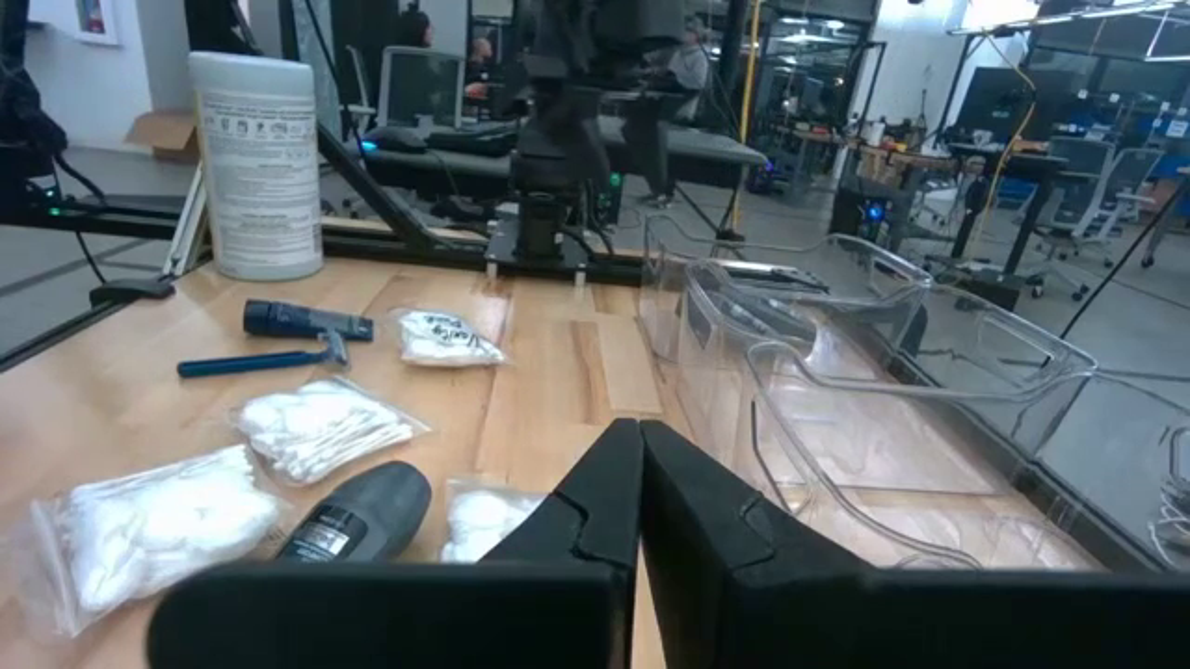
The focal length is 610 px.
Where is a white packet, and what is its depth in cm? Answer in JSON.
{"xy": [311, 428], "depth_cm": 36.2}
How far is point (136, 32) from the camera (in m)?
4.744
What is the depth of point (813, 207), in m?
5.587
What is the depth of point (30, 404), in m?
0.384
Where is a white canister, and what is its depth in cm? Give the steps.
Pixel: (257, 121)
Edges: (251, 57), (262, 280)
Size in the image = √((262 - 251)² + (280 - 57)²) = 223 px
Physical size ≈ 21.1 cm
Distance = focal length · physical size / size in the image = 610 · 21.1 / 223 = 57.7 cm
